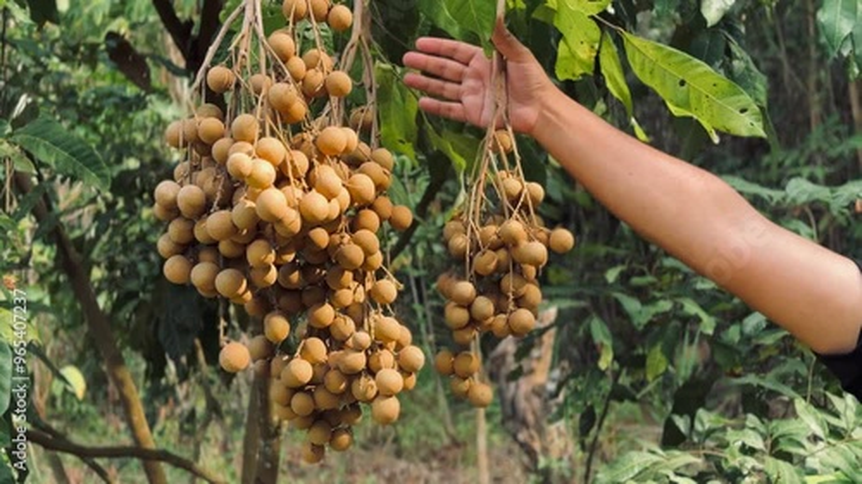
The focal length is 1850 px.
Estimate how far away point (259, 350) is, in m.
1.930
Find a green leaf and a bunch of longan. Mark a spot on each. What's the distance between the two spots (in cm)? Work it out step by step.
Green leaf: pixel (693, 88), depth ≈ 204.8 cm
Bunch of longan: pixel (493, 267), depth ≈ 198.3 cm
Offset in the image plane ≈ 29.9 cm
Depth offset = 204.8 - 198.3 = 6.5 cm
Straight-line distance = √(offset in the image plane² + depth offset²) = √(29.9² + 6.5²) = 30.6 cm
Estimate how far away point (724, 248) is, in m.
2.053
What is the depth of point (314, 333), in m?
1.896
